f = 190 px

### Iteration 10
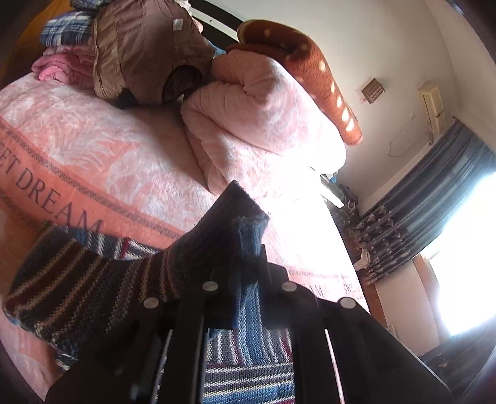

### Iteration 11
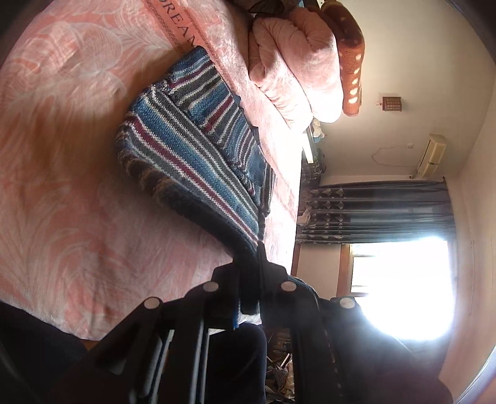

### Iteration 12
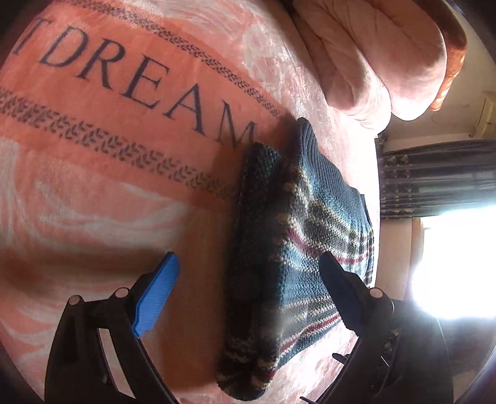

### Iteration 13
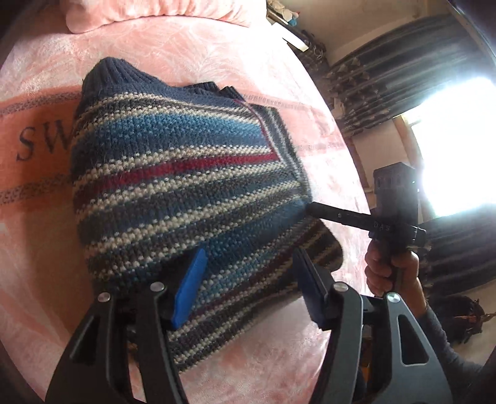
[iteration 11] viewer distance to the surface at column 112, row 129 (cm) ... 20
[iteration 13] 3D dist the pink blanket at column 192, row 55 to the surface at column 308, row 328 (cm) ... 46
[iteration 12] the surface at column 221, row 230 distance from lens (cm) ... 15
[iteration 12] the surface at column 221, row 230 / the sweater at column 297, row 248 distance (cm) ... 7
